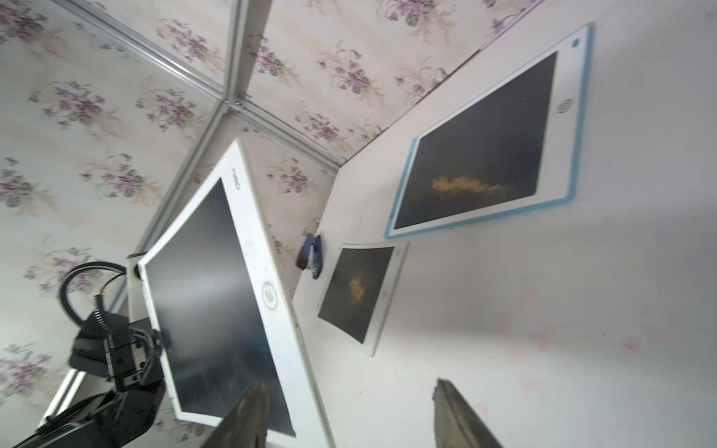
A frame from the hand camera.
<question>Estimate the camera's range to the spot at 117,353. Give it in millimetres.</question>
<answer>Roughly 369 millimetres.</answer>
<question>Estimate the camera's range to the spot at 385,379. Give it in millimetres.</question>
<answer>Roughly 350 millimetres.</answer>
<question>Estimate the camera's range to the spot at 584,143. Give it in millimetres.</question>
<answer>Roughly 269 millimetres.</answer>
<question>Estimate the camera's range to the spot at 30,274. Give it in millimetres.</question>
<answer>Roughly 621 millimetres.</answer>
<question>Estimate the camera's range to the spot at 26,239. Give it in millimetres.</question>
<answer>Roughly 625 millimetres.</answer>
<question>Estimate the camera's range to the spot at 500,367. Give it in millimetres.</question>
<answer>Roughly 245 millimetres.</answer>
